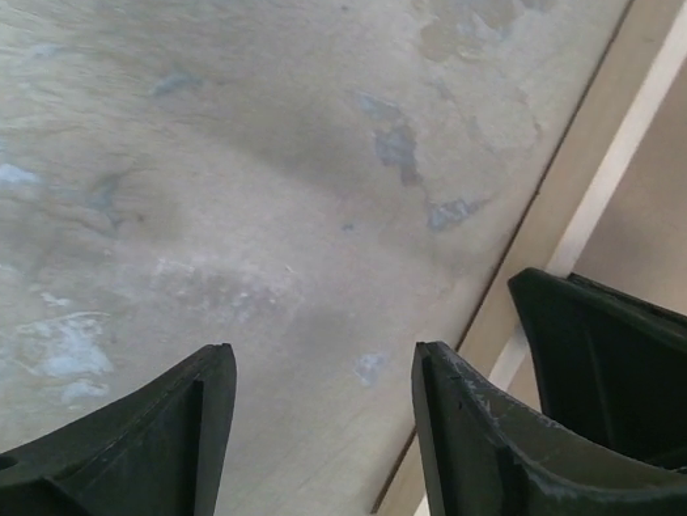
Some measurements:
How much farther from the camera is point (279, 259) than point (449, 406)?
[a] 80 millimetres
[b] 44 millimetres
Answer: [a]
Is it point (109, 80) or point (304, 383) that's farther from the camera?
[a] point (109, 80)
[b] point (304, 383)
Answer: [b]
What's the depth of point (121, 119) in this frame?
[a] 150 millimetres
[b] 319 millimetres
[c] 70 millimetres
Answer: [a]
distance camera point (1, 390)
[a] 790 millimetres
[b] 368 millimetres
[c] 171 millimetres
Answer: [c]
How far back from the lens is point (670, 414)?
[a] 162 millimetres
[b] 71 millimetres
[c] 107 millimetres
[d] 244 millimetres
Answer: [a]
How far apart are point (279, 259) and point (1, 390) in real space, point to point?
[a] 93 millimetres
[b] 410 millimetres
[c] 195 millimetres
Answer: [a]
